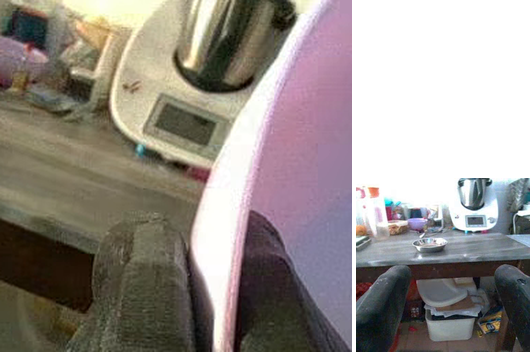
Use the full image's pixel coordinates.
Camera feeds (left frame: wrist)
Relative to the camera, point (263, 341) sits at a depth of 6.3 cm.
In the comparison between point (50, 58) and point (123, 75), the closer to the camera is point (123, 75).
Between point (296, 41) and point (123, 75), the distance is 85.3 cm.
From the lens, point (296, 41) is about 7.7 cm away.
The distance from point (263, 341) to point (50, 58) is 113.2 cm.
The camera's distance to point (201, 351) comes out to 6.6 cm.
Looking through the camera, point (154, 241) is about 7.8 cm away.
From the viewpoint of this photo, point (177, 243) is 8.0 cm away.
